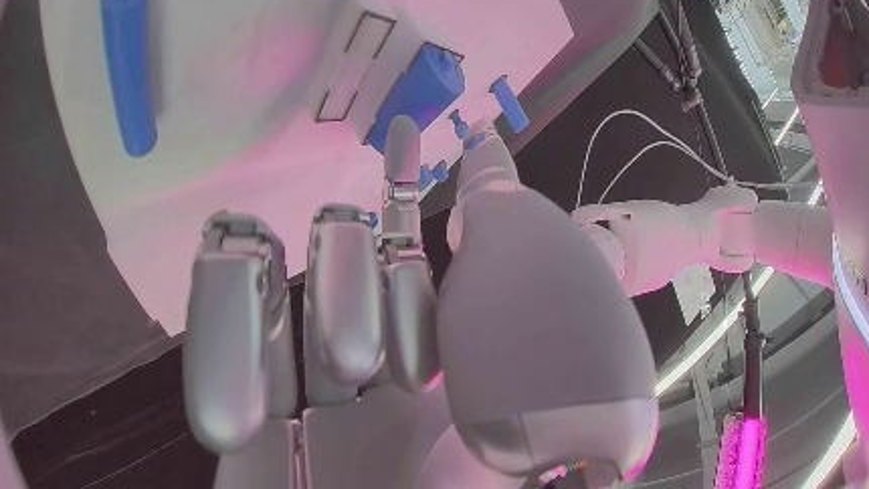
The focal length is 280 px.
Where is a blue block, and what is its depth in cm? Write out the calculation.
Pixel: (419, 91)
Edges: (393, 85), (435, 116)
Apparent size = sqrt((435 - 393)^2 + (116 - 85)^2) = 52 px
Physical size: about 2.5 cm
Distance from the camera = focal length * physical size / apparent size = 280 * 2.5 / 52 = 13.5 cm
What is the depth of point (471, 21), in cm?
15.4
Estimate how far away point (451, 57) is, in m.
0.134
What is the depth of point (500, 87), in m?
0.231
